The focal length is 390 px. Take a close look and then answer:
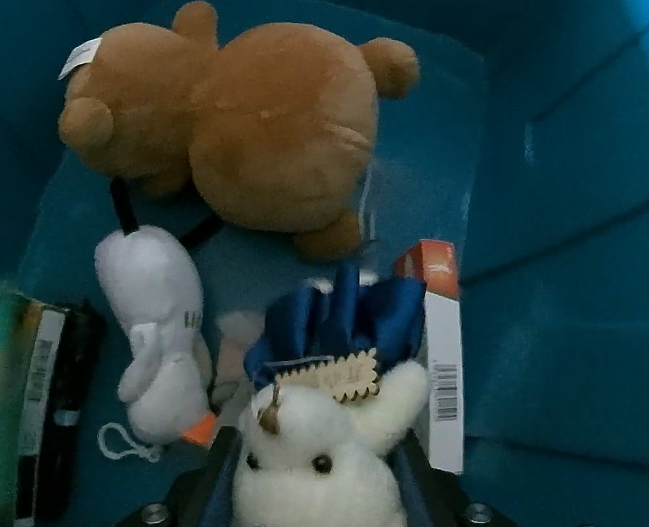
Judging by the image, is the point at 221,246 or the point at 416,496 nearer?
the point at 416,496

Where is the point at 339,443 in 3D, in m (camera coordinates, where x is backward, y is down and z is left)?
(-0.088, 0.043, -0.004)

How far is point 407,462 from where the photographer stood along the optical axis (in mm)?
90

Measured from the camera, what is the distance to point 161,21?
0.28 metres

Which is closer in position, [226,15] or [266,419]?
[266,419]

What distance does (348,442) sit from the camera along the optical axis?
8.9cm

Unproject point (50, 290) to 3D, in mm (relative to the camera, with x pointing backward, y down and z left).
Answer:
(-205, 9, 173)

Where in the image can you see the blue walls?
(644, 218)

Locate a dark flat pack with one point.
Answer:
(60, 410)

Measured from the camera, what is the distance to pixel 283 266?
0.22 m

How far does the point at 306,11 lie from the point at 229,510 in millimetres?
348

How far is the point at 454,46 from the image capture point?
29.3 cm

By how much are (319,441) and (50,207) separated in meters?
0.25

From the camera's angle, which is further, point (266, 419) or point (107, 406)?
point (107, 406)

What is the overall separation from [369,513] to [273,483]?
0.081ft

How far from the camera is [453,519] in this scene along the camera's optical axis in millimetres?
69

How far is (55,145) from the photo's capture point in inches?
8.79

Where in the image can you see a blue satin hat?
[335, 322]

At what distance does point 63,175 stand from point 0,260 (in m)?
0.08

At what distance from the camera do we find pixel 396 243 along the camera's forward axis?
0.23 m
